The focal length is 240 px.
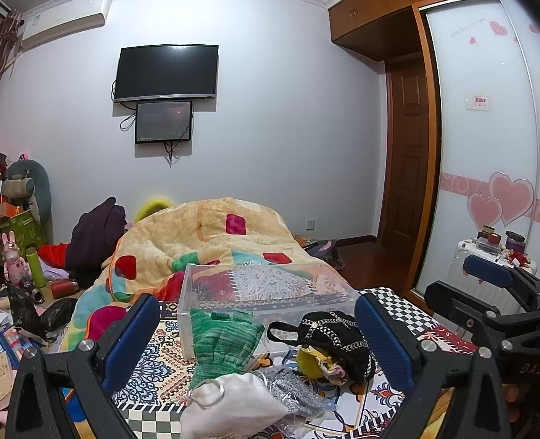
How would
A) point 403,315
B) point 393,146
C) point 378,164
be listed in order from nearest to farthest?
point 403,315
point 393,146
point 378,164

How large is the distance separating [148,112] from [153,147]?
0.255 meters

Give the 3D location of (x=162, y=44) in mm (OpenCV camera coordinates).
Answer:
(-732, -1238, 1175)

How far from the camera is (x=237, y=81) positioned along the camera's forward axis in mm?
1525

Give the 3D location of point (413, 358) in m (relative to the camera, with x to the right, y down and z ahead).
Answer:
(0.050, 0.046, 0.058)

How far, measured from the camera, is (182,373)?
0.222 m

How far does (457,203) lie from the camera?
985 mm

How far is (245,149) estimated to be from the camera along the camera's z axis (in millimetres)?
1696

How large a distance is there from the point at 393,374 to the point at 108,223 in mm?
1027

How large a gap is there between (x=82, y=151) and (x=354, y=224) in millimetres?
2501

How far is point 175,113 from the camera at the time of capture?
4.479 ft

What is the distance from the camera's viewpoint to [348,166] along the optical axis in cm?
209.7

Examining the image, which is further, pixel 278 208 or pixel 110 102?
pixel 278 208

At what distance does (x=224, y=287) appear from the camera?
1.573ft

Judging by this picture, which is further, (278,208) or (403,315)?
(278,208)

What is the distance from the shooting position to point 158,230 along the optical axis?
0.826m

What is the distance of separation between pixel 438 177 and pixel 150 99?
1.876m

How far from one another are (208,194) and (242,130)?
1.752ft

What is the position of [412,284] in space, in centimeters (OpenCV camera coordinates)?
(93.4, 40.9, 128.0)

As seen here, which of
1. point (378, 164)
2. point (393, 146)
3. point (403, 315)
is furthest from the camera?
point (378, 164)

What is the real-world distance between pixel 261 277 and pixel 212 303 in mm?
140

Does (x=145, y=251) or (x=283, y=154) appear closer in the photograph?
(x=145, y=251)

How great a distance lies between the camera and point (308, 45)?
163.1cm
